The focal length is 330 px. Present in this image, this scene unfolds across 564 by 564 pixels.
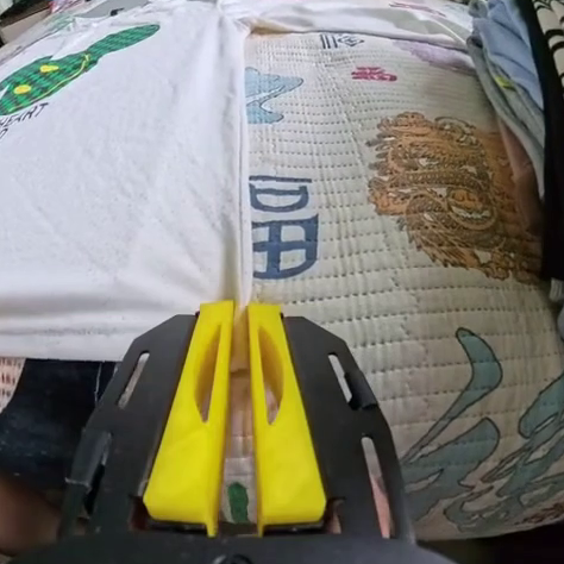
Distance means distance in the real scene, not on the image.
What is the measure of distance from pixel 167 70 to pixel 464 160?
410 millimetres

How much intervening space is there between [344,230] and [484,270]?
11.9 cm

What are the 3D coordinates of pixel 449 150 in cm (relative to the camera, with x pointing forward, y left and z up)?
(32.6, -17.9, 14.1)

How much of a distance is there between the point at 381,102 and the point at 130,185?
0.304m

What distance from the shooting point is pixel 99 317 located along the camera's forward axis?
23.2 cm

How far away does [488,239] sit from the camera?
10.39 inches

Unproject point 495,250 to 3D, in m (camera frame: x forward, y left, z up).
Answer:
(0.259, -0.183, 0.030)

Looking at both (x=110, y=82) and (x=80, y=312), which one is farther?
(x=110, y=82)

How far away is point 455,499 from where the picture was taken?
0.213m

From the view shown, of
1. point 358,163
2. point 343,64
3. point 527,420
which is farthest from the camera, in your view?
point 343,64

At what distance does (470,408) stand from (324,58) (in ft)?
1.712

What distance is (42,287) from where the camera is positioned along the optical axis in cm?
23.0

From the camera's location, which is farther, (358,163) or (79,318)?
(358,163)

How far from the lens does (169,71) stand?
0.422m

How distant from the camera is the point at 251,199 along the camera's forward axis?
0.950 feet

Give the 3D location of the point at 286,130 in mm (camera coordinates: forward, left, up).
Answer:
(348, -7, 164)

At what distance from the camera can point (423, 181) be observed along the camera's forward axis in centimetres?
29.9

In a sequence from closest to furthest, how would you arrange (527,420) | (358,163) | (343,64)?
1. (527,420)
2. (358,163)
3. (343,64)

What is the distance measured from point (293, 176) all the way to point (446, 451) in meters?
0.264

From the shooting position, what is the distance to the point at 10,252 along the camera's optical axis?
25.2 centimetres

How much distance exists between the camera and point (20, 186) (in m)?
0.301

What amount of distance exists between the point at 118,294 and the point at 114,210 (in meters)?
0.087

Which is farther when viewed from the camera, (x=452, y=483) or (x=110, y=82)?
(x=110, y=82)
